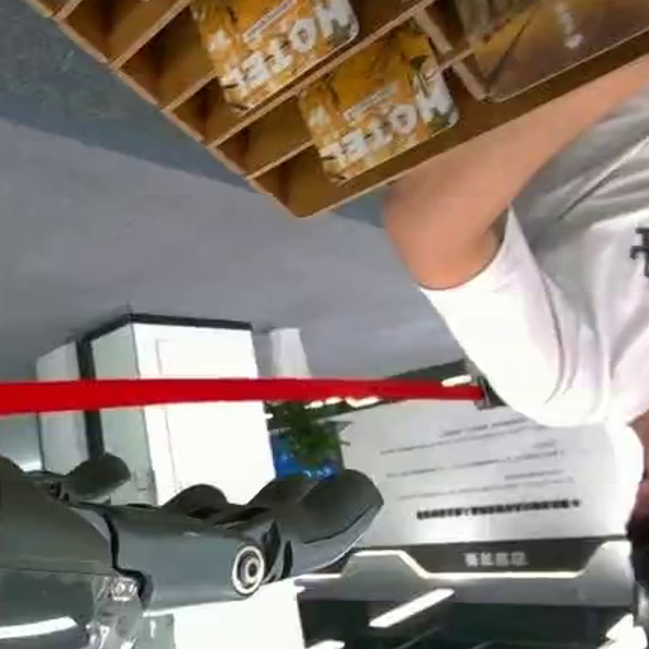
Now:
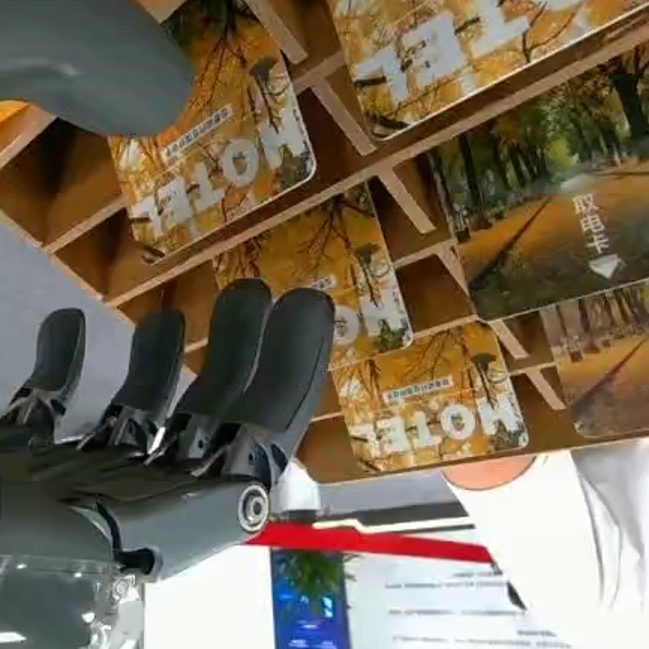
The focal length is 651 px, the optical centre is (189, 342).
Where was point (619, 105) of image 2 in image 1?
out of view
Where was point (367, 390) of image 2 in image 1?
[331, 114]
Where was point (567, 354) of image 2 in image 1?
[480, 39]
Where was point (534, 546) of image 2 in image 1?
[502, 337]
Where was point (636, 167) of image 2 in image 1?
out of view
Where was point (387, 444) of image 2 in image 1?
[351, 154]
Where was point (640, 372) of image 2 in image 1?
[533, 36]
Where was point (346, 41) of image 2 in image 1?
out of view
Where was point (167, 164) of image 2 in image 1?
out of view
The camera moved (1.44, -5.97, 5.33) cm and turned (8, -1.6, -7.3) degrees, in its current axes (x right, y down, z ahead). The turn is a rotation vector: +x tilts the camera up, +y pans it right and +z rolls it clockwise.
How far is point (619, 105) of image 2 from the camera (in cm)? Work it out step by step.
Same point in image 1: out of view, so can't triangulate
Depth ≈ 12.3 cm
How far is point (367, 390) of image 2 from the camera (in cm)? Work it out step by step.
Same point in image 1: (331, 114)
Lens distortion: small
With the camera's turn undone = (331, 114) rotated by (-8, 1.6, 7.3) degrees = (366, 231)
Parallax in y = 231 - 390 = -159 px
Pixels from centre = 231 - 342 = -111 px
Depth = (focal length · move down - pixels from centre · move ahead) / parallax = (651 · (-5.97) - (-111) · 5.33) / (-159) = (-3886.47 - (-591.63)) / (-159) = -3294.84 / (-159) = 20.7 cm
